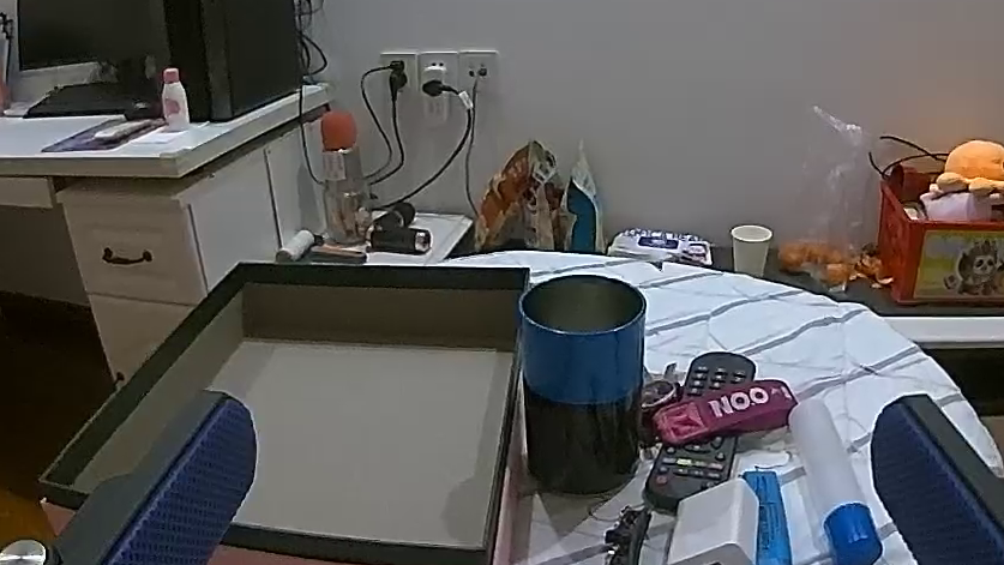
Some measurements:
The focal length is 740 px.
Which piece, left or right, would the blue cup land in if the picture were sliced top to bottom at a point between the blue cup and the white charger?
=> left
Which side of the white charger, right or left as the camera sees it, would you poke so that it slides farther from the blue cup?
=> left
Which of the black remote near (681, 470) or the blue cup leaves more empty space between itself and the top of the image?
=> the black remote
